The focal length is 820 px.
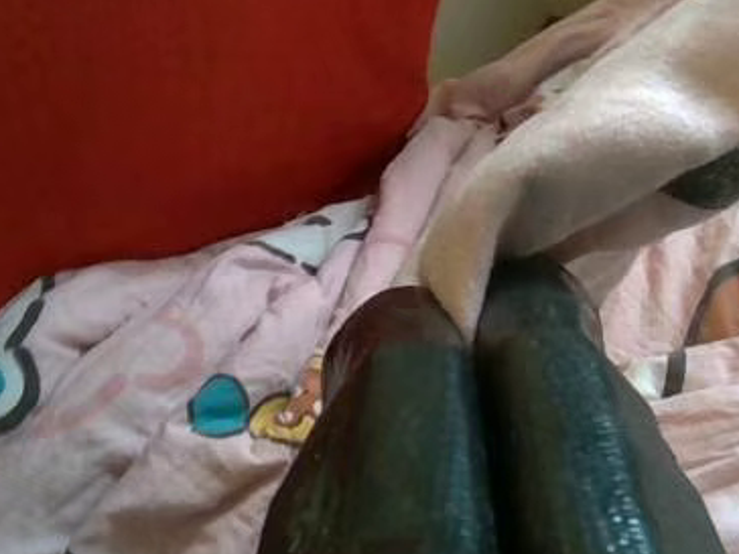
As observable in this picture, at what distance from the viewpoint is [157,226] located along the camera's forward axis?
603 mm

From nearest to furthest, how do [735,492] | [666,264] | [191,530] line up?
[735,492] < [191,530] < [666,264]

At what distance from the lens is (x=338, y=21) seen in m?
0.632

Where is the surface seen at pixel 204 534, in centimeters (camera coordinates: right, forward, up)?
(-9.2, 45.2, -14.3)

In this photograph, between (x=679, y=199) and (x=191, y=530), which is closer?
(x=679, y=199)

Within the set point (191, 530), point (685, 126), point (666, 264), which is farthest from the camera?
point (666, 264)

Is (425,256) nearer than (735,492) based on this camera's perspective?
Yes

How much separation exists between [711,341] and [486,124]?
37.5cm

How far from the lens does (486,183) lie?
8.5cm

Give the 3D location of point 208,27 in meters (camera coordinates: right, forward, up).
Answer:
(-0.103, 0.532, 0.160)

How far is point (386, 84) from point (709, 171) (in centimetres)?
66.9

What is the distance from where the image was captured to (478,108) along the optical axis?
2.712 feet

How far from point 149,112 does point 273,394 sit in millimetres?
199

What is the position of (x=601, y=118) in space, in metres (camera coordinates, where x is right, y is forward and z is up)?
(0.024, 0.083, 0.017)

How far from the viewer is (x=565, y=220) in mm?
86

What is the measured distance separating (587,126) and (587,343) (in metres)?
0.023

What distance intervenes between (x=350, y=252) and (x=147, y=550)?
25.6cm

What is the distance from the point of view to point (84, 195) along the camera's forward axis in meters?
0.535

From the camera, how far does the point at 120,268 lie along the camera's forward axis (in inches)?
23.09

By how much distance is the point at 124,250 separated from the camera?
596 millimetres

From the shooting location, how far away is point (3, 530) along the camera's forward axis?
449mm

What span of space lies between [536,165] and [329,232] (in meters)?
0.568

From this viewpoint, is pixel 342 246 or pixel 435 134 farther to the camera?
pixel 435 134
